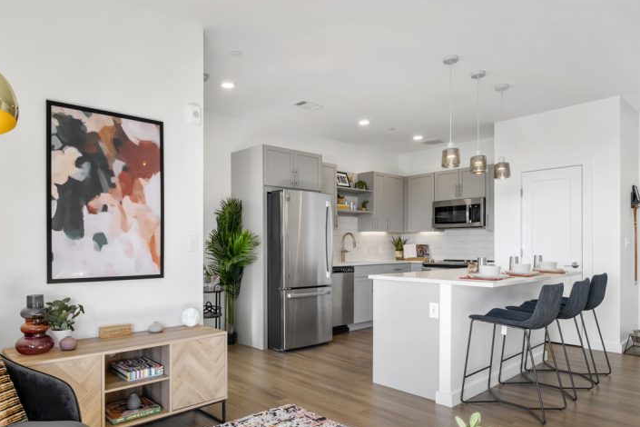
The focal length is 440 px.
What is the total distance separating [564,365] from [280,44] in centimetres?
406

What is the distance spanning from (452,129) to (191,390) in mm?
5444

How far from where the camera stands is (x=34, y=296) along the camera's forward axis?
2218 millimetres

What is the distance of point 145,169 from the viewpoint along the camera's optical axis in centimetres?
294

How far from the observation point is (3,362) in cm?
177

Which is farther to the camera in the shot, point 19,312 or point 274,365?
point 274,365

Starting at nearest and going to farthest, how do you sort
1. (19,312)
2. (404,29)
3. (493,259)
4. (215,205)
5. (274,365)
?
1. (19,312)
2. (404,29)
3. (274,365)
4. (215,205)
5. (493,259)

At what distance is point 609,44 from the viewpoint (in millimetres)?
4079

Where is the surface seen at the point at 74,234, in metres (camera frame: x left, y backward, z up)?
(1.53, -2.57, -0.13)

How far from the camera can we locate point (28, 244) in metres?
2.39

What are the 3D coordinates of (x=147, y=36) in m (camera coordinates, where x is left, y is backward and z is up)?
(1.23, -3.09, 1.23)

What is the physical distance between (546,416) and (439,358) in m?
0.78

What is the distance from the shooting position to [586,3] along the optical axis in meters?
3.40

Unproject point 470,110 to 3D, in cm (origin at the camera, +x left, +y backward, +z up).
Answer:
(-178, -580, 123)

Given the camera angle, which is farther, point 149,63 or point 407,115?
point 407,115

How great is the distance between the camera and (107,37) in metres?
2.88

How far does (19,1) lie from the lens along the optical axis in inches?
98.8

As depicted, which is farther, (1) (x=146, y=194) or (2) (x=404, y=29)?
(2) (x=404, y=29)

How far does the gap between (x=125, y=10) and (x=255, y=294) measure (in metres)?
3.24

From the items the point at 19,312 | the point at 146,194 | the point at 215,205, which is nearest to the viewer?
the point at 19,312

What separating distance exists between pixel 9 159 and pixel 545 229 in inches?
223

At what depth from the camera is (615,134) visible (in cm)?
540

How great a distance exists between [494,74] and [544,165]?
5.84 ft
